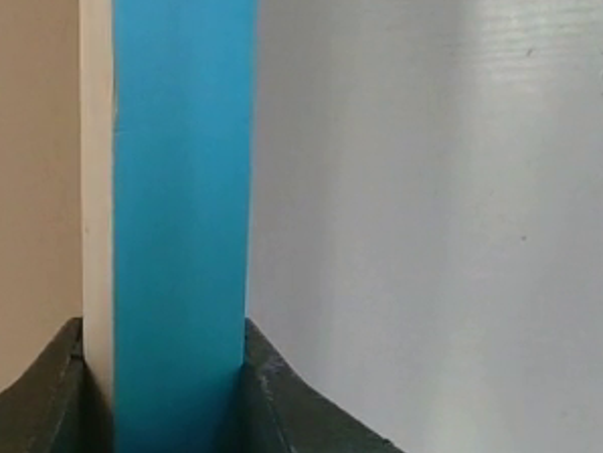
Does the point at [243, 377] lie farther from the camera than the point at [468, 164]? No
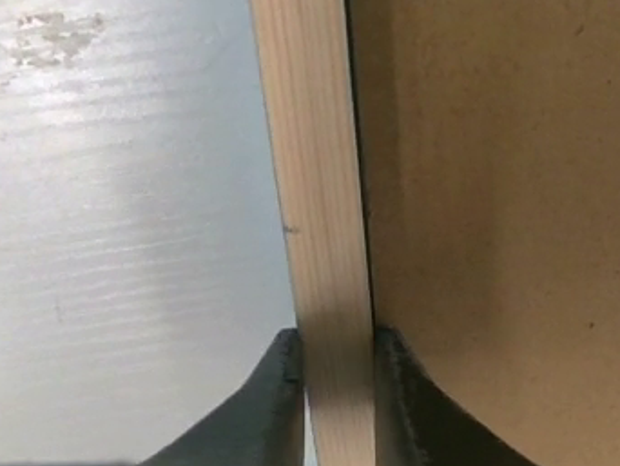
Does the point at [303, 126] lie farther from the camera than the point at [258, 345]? No
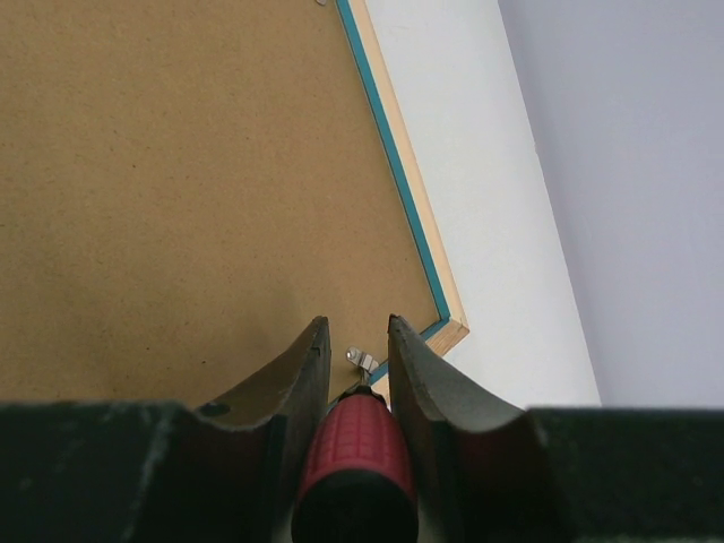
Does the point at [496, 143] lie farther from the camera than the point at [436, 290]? Yes
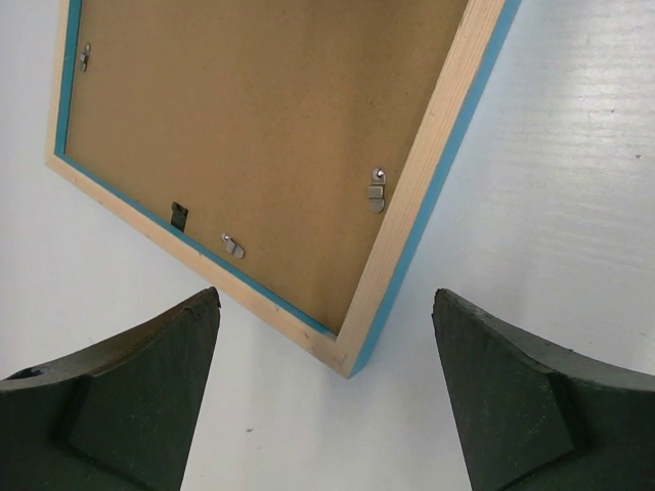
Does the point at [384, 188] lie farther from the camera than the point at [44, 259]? No
